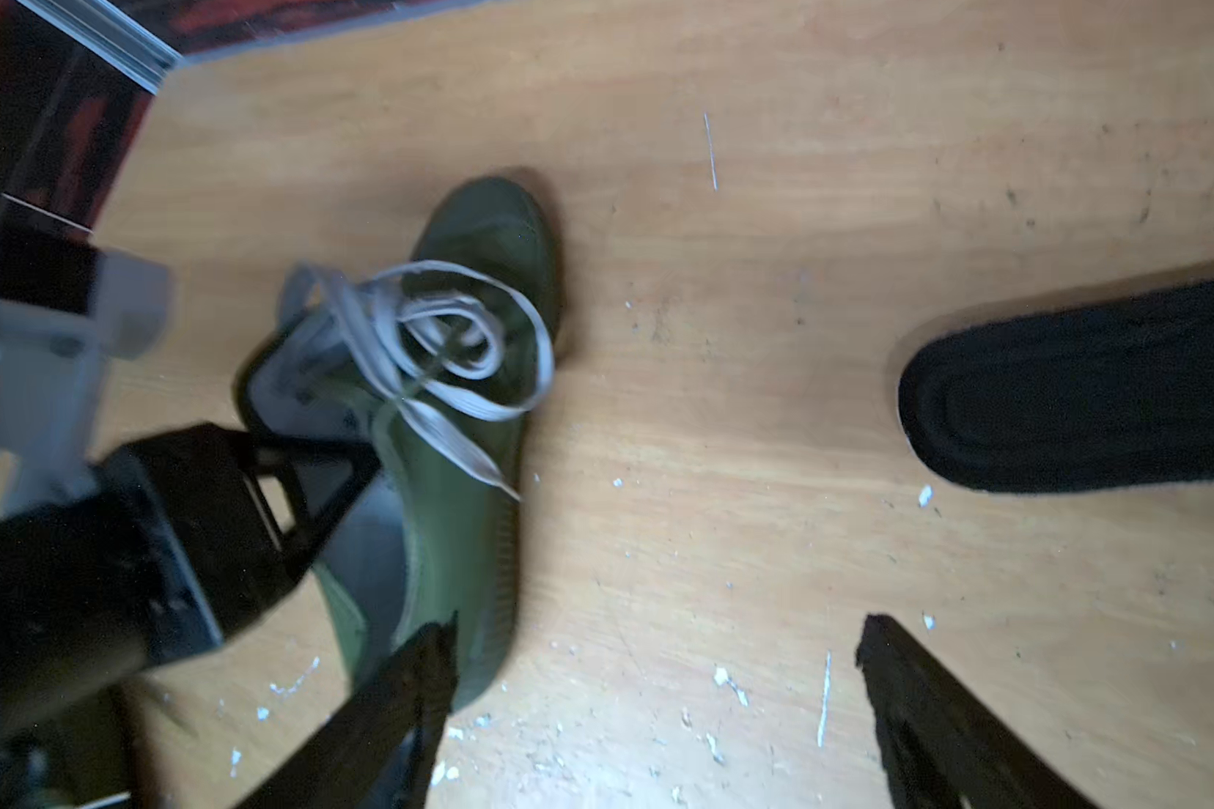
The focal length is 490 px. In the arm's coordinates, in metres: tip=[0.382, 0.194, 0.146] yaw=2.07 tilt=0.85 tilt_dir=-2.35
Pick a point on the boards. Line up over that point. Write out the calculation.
Boards: at (725, 679)
Going straight down, the gripper lands at: (741, 596)
Gap right in the image ≈ -0.008 m
Gap up in the image ≈ -0.031 m
Image right, in the arm's axes = (cos(yaw), sin(yaw)) = (cos(2.07), sin(2.07)) = (-0.479, 0.878)
Image up, in the arm's axes = (-sin(yaw), cos(yaw)) = (-0.878, -0.479)
Move = gap right × image right + gap up × image up = -0.008 × (-0.479, 0.878) + (-0.031) × (-0.878, -0.479) = (0.031, 0.008) m
Goal = tip + move = (0.382, 0.194) + (0.031, 0.008) = (0.413, 0.202) m
Length of the move = √(0.031² + 0.008²) = 0.032 m
Lined up before moving (within 0.02 m)? 0.032 ≥ 0.02, so no
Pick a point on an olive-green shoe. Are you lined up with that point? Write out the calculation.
Olive-green shoe: at (466, 509)
Going straight down, the gripper lands at: (741, 596)
Gap right in the image ≈ -0.109 m
Gap up in the image ≈ 0.031 m
Image right, in the arm's axes = (cos(yaw), sin(yaw)) = (cos(2.07), sin(2.07)) = (-0.479, 0.878)
Image up, in the arm's axes = (-sin(yaw), cos(yaw)) = (-0.878, -0.479)
Move = gap right × image right + gap up × image up = -0.109 × (-0.479, 0.878) + 0.031 × (-0.878, -0.479) = (0.025, -0.111) m
Goal = tip + move = (0.382, 0.194) + (0.025, -0.111) = (0.407, 0.083) m
Length of the move = √(0.025² + (-0.111)²) = 0.114 m
Lined up (within 0.02 m)? 0.114 ≥ 0.02, so no
